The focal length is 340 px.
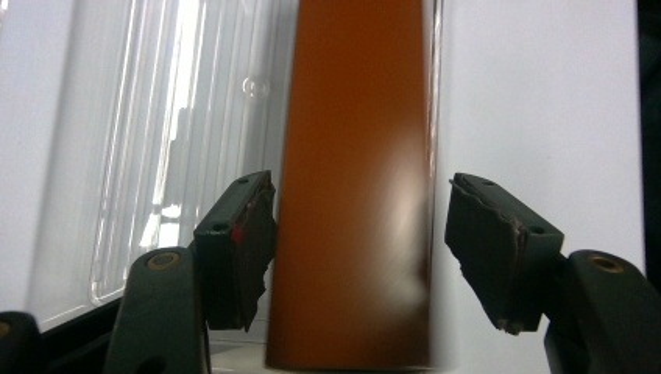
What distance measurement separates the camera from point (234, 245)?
7.2cm

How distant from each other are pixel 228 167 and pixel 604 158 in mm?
223

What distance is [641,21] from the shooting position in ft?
0.698

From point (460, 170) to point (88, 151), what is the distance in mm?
211

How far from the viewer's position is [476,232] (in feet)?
0.286

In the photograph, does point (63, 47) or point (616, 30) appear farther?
point (616, 30)

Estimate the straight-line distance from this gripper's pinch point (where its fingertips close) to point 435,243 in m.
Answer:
0.097

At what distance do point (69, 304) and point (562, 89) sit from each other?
0.308 metres

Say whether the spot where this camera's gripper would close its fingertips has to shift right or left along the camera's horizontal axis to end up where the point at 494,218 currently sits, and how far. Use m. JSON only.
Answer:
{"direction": "right", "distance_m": 0.029}

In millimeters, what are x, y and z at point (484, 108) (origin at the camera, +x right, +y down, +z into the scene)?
(92, -47, 202)

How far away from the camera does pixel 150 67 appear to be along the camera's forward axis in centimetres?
19.1

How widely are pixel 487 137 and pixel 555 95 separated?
0.052m

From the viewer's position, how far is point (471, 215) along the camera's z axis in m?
0.089

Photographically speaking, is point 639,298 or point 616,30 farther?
point 616,30

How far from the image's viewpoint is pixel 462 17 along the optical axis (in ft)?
0.677

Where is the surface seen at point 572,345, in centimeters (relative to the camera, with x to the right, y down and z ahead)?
(4.5, 2.9, 6.2)

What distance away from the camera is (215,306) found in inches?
2.99

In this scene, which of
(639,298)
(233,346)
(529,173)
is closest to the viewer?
(639,298)

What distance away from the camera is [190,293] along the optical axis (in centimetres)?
6.0

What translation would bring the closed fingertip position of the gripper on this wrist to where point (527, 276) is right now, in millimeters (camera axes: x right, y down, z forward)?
(33, 12, -40)

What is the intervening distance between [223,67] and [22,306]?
0.548 feet

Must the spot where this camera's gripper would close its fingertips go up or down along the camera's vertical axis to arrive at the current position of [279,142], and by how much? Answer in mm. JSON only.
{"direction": "up", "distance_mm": 33}

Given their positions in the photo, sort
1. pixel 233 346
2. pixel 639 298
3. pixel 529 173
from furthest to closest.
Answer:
1. pixel 529 173
2. pixel 233 346
3. pixel 639 298

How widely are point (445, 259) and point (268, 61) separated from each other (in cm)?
15.3

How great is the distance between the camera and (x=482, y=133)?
7.89 inches

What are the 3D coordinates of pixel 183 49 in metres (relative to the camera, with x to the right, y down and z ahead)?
(-0.085, -0.080, 0.193)

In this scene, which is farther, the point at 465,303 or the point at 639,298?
the point at 465,303
